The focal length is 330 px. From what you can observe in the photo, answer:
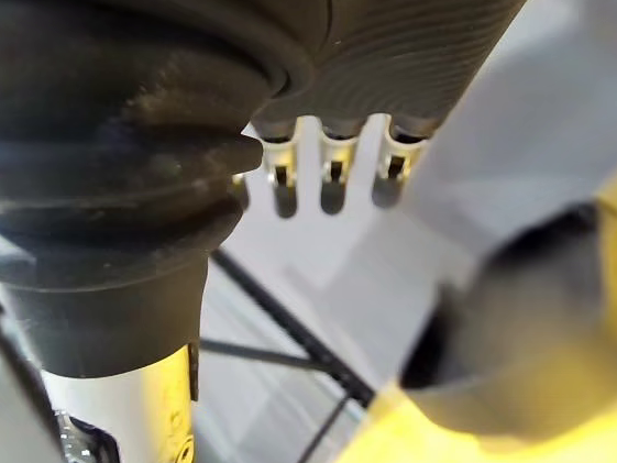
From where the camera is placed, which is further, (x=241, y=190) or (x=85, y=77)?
(x=241, y=190)

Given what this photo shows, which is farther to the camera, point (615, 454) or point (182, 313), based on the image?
point (615, 454)

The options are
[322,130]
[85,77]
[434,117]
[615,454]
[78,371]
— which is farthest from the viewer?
[615,454]

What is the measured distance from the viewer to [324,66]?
7.4cm

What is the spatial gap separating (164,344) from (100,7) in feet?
0.20

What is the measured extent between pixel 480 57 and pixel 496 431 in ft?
0.82

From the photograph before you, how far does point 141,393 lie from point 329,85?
0.08 meters

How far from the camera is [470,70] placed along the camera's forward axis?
0.07 m

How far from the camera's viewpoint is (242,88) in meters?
0.06

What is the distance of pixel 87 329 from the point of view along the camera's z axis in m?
0.06

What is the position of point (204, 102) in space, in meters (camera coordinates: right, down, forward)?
(-0.017, -0.021, 0.055)

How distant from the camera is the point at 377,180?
0.15 m

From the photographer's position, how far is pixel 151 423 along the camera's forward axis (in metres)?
0.07

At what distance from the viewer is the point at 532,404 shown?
0.21 metres

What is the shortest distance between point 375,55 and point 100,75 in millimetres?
53

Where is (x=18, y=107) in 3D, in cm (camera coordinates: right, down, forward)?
(-3.9, -1.7, 4.2)

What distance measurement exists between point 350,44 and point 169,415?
9.2cm

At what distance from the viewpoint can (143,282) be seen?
5.8 centimetres

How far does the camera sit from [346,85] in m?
0.08

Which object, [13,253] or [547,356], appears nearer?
[13,253]

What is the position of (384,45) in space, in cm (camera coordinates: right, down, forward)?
(1.5, -3.7, 6.9)

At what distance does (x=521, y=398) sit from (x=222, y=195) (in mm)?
243

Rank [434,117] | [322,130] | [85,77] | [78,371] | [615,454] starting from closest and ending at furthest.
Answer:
[85,77] < [78,371] < [434,117] < [322,130] < [615,454]
